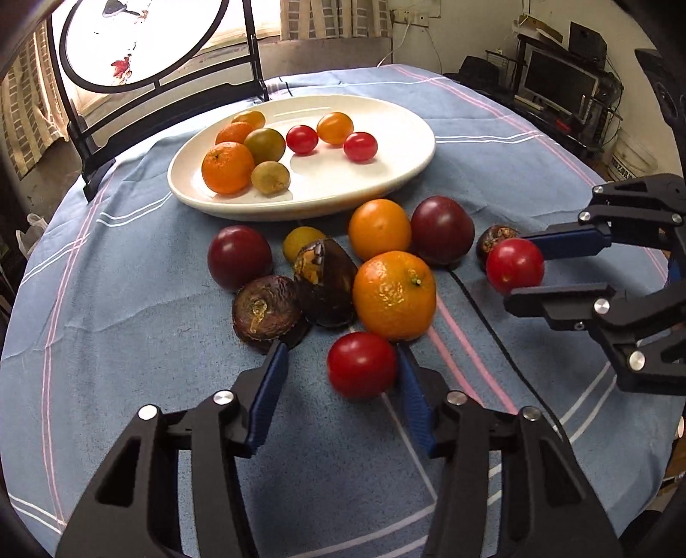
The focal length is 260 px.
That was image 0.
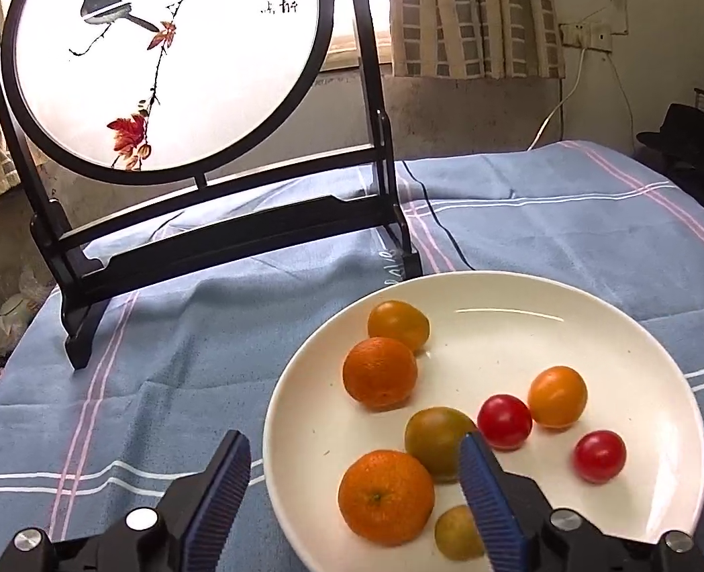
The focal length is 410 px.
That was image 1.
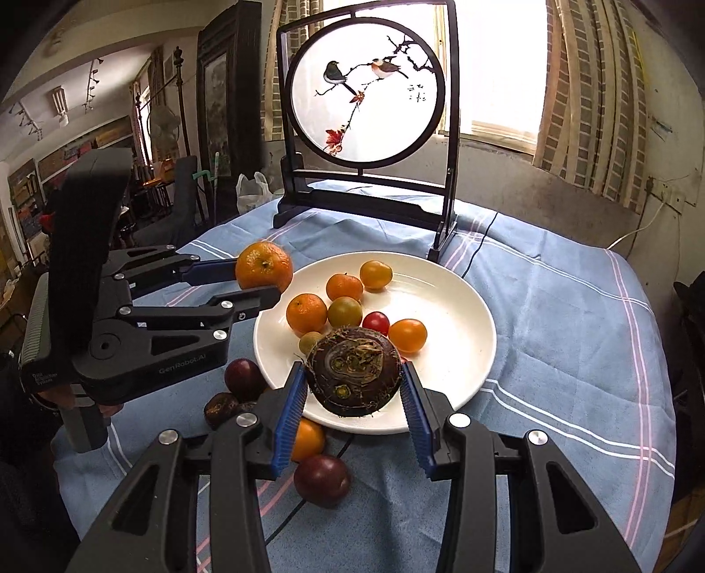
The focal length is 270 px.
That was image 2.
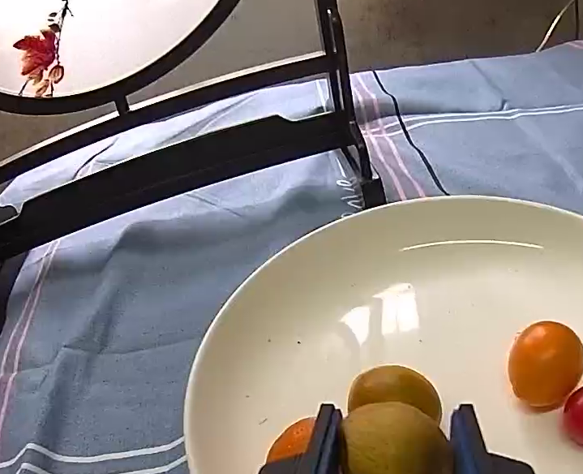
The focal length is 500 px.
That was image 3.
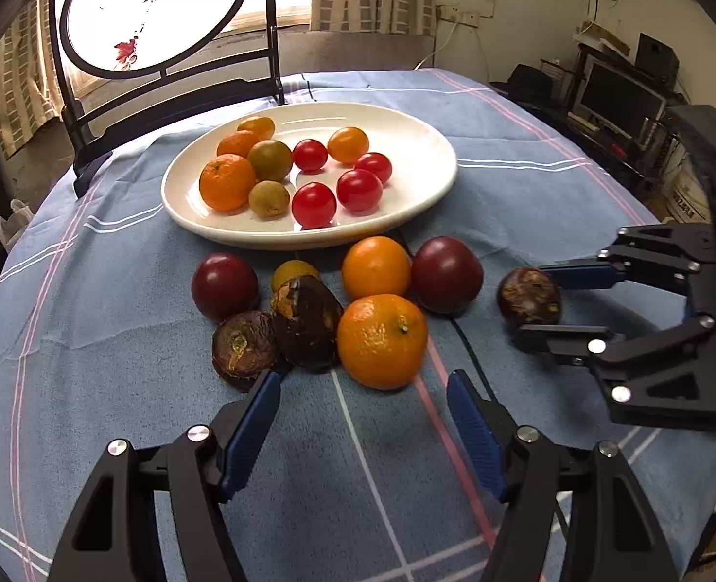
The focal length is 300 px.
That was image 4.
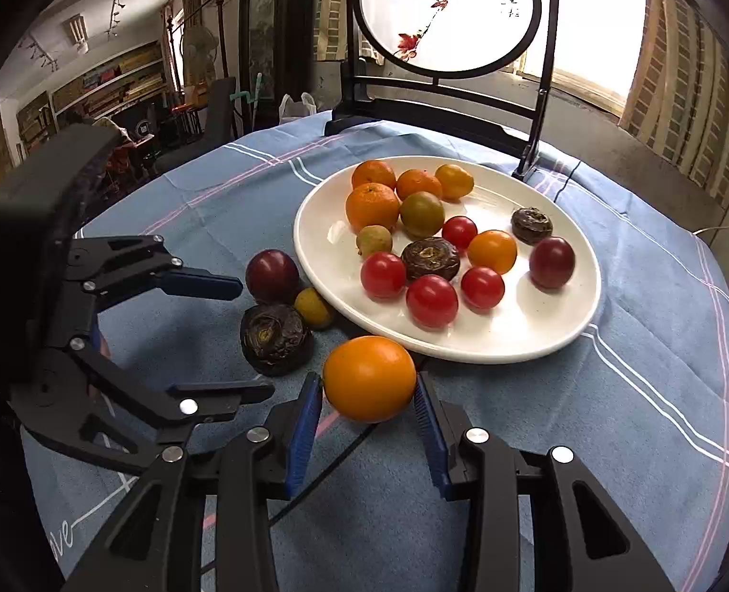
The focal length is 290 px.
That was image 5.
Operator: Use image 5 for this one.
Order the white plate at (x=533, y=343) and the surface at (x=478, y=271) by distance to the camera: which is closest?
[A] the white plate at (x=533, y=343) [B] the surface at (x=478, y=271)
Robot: A
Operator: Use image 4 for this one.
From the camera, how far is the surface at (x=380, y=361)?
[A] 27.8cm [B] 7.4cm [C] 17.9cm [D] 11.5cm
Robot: D
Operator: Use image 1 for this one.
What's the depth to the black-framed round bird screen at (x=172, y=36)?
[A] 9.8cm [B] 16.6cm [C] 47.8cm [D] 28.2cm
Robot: D
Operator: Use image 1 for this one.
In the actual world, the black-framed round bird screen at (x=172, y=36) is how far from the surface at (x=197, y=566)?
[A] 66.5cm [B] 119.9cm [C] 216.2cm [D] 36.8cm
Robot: D
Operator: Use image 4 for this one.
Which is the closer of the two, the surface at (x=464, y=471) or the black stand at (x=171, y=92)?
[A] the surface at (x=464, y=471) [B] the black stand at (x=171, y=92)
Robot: A
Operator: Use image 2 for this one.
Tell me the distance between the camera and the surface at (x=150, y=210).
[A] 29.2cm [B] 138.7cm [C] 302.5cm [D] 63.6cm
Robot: C
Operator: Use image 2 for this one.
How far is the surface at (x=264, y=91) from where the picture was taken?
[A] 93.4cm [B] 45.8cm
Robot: A
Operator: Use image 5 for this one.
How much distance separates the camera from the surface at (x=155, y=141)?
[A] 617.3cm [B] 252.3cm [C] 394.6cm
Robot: B
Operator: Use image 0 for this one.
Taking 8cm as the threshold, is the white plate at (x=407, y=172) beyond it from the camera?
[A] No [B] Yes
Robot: B
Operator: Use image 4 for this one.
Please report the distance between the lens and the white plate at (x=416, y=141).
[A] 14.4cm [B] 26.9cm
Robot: B
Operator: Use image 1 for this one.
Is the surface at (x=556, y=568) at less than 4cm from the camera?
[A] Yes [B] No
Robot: B
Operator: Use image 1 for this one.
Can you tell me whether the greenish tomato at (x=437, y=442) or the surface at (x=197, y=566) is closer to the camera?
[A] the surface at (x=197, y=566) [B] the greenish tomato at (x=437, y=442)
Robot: A
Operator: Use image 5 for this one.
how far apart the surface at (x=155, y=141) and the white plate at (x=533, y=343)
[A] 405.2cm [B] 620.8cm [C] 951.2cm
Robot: A
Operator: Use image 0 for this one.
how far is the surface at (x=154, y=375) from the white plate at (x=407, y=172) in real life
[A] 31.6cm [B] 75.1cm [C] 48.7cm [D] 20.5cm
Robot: D
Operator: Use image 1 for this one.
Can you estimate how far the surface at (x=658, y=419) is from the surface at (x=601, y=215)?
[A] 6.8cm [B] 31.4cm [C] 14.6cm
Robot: B
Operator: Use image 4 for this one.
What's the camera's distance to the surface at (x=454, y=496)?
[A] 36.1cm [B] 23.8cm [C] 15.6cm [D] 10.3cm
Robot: D
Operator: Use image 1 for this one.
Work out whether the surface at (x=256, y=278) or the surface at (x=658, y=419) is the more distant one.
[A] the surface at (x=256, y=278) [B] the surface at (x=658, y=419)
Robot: A
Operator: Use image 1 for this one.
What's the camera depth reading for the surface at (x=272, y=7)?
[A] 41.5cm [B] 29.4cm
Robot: B
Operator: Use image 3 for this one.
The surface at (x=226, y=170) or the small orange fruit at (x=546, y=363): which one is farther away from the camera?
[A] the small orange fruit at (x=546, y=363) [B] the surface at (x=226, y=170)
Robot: B
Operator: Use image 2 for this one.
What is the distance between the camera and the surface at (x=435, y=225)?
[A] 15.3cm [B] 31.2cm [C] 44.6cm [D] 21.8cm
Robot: C
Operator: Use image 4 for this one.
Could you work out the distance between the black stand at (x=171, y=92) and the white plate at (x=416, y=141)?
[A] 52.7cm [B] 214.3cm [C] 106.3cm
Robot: C
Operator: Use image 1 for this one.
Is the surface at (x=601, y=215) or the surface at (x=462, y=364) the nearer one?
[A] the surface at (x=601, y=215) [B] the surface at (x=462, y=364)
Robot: B
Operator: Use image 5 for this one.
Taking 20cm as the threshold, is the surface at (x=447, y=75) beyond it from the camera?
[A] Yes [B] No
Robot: A
